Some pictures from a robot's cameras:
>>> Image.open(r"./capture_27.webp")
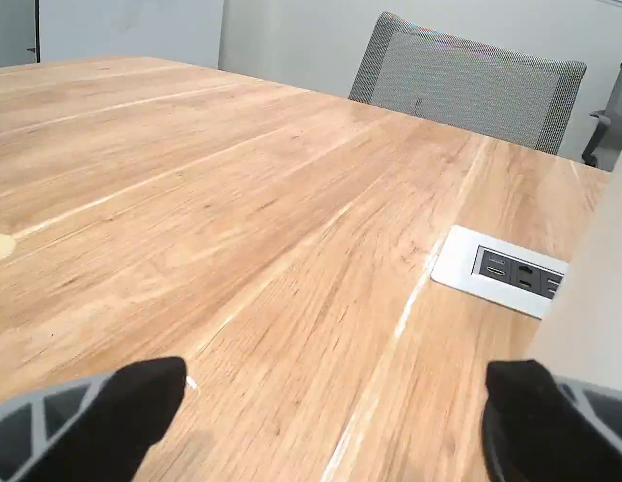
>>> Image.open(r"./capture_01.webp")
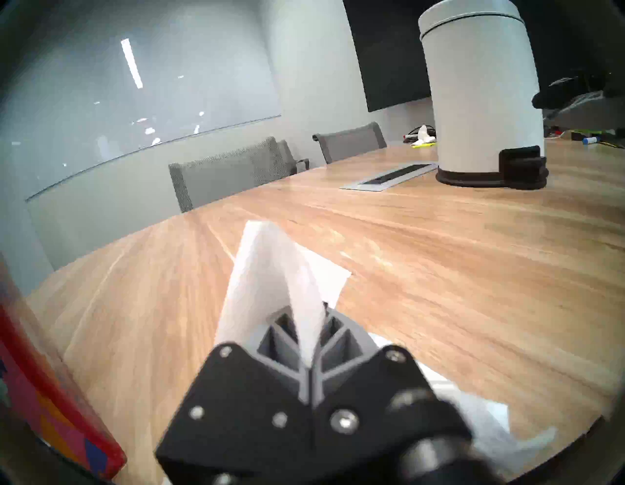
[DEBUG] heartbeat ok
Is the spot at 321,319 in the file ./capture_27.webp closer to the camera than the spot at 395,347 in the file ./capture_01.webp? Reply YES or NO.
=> NO
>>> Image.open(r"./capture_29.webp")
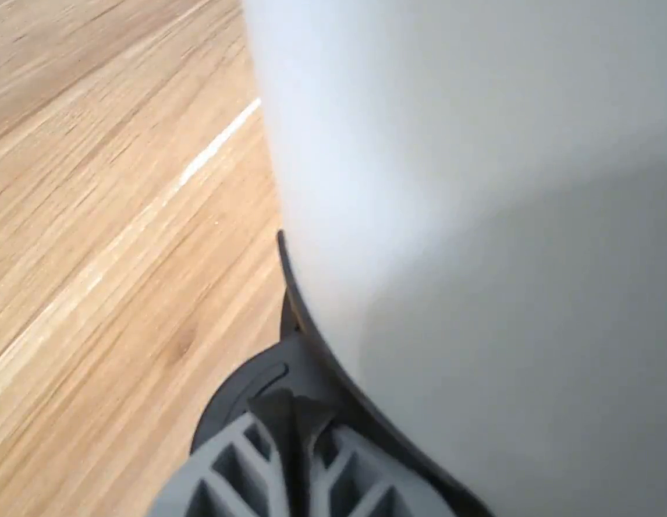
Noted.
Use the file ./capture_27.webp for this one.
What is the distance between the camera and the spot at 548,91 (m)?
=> 0.857 metres
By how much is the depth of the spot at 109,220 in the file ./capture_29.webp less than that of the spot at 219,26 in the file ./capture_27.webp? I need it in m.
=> 2.507 metres
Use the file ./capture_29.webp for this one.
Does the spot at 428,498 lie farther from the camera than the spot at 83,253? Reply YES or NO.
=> NO
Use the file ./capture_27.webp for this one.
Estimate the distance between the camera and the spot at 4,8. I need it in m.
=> 1.809 metres
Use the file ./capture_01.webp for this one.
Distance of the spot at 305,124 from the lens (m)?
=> 2.264 metres
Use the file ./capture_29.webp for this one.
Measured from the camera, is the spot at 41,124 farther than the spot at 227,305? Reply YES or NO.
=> YES
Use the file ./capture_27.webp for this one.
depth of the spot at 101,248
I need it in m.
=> 0.328 metres
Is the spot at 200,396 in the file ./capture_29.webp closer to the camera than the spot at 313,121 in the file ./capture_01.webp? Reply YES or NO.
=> YES
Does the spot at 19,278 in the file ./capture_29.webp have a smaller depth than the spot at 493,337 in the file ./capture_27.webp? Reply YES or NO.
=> YES
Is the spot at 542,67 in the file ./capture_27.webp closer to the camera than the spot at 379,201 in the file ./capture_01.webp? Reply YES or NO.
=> NO
